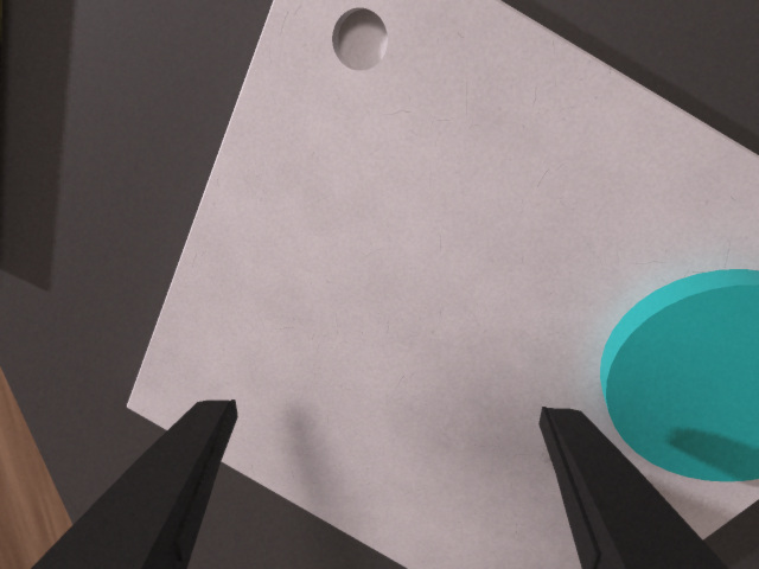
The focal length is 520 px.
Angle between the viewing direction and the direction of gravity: 27 deg
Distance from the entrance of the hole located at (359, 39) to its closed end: 0.4 centimeters
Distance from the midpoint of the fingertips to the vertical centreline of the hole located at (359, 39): 7.3 centimeters
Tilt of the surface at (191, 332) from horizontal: 0 deg
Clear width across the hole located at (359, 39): 1.2 centimeters
